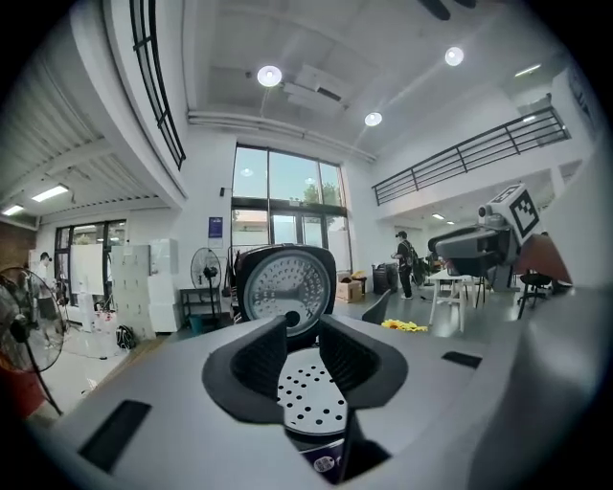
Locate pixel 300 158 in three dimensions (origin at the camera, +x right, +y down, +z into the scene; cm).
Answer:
(-5.4, -276.5, 413.0)

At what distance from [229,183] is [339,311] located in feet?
12.246

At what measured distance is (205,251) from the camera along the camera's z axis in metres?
2.581

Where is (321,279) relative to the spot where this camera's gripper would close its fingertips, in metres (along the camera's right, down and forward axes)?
(0.044, 0.038, 0.274)

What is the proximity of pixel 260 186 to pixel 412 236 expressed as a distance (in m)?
5.862

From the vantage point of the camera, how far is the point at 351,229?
172.43 inches

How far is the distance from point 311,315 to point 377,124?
564.4 cm

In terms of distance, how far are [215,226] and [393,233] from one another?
5.801 m

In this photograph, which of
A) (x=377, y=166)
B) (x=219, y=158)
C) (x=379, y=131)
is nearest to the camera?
(x=219, y=158)

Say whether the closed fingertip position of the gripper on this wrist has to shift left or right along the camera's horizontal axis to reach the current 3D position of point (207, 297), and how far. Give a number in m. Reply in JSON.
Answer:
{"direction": "left", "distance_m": 1.818}

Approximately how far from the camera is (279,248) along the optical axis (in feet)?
1.058

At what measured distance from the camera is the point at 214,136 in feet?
9.272

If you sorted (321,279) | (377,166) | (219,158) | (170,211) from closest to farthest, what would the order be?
1. (321,279)
2. (170,211)
3. (219,158)
4. (377,166)

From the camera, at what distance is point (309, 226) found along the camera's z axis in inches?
156.20

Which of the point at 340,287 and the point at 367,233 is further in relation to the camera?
the point at 367,233

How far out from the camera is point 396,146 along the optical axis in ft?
12.498

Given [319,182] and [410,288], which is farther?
[319,182]

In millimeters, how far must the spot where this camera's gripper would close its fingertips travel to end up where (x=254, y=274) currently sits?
226

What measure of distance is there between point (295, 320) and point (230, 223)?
3001mm

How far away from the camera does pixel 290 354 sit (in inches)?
12.37

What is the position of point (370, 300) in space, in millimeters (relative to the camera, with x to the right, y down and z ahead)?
(1669, 1343, 3234)

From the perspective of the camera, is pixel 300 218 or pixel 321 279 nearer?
pixel 321 279

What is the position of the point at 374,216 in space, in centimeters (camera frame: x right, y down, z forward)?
(249.7, -102.9, 466.9)

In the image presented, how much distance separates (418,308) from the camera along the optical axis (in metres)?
2.292

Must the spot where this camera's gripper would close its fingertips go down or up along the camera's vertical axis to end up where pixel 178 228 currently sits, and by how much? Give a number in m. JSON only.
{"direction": "up", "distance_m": 0.420}

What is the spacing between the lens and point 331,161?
452.6 cm

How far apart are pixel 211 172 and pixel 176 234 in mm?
1573
